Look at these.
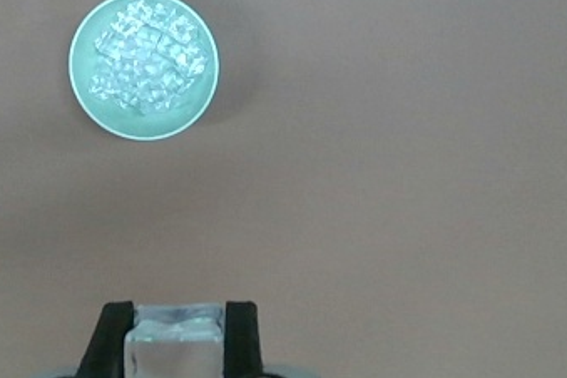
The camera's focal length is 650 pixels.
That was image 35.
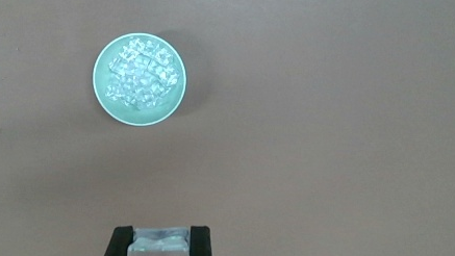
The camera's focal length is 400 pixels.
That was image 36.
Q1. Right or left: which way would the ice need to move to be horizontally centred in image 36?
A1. right

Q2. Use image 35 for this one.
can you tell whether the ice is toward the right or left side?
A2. left

